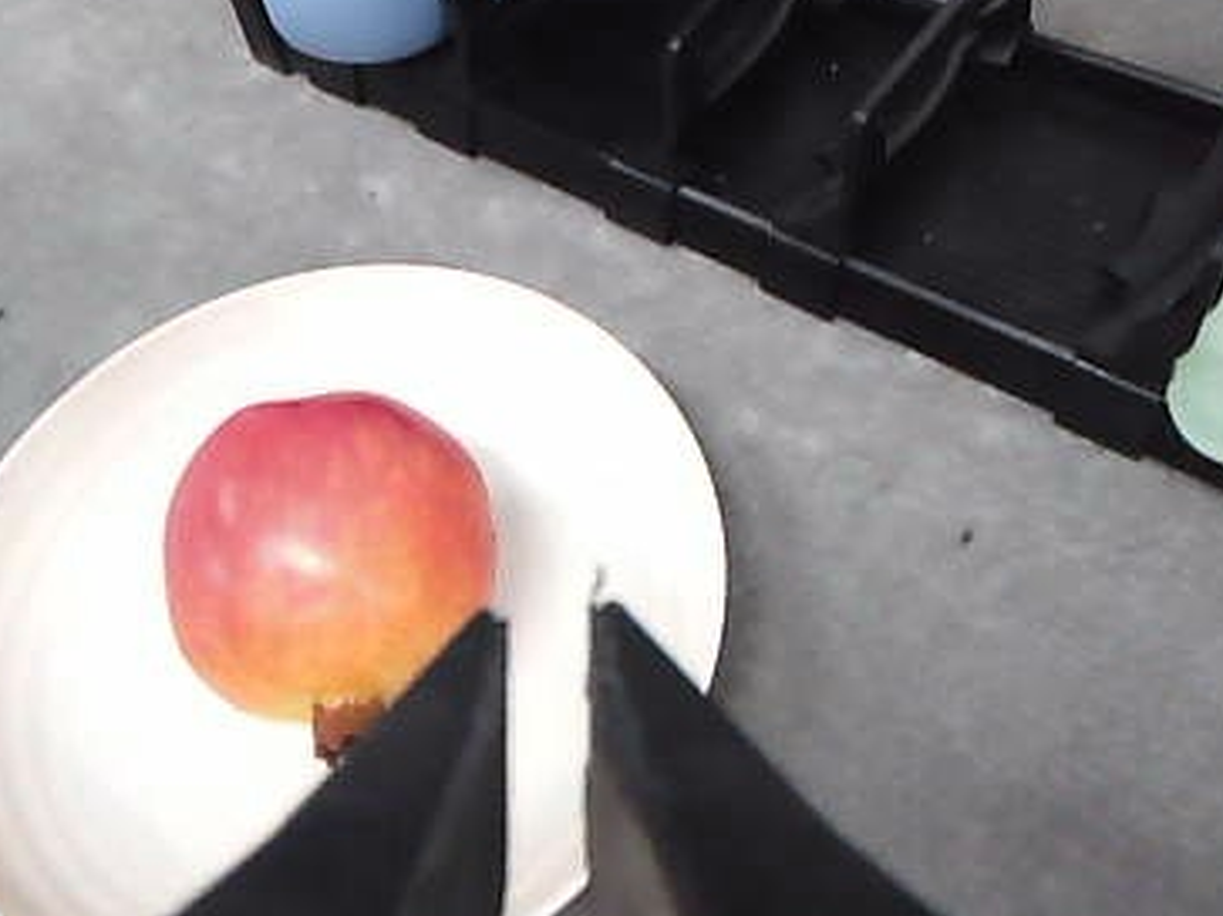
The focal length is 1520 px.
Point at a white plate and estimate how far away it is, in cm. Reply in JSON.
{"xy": [92, 786], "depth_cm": 37.0}
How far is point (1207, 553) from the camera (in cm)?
37.7
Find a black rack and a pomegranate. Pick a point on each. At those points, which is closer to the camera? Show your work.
Black rack: pixel (931, 173), depth ≈ 45.5 cm
Pomegranate: pixel (331, 516), depth ≈ 33.3 cm
Compare the depths: 33.3 < 45.5
Closer: pomegranate
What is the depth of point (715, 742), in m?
0.100
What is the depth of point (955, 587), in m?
0.380
